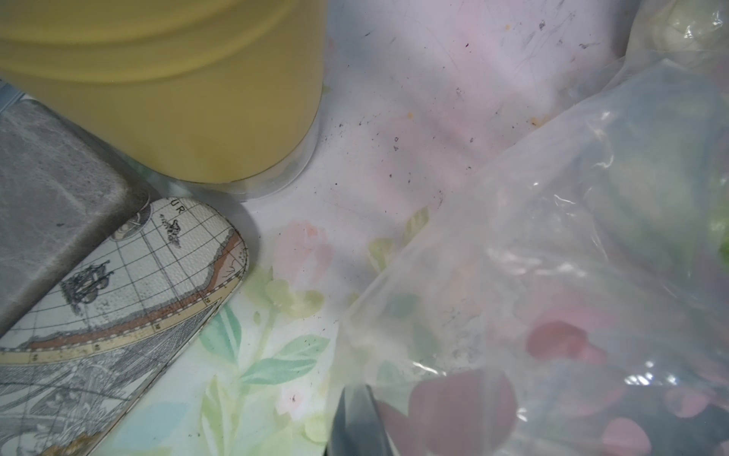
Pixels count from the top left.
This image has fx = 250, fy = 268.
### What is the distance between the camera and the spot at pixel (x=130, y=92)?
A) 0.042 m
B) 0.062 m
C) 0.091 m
B) 0.062 m

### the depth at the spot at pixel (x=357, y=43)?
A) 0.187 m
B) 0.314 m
A) 0.187 m

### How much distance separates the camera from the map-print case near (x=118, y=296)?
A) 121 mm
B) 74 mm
A) 121 mm

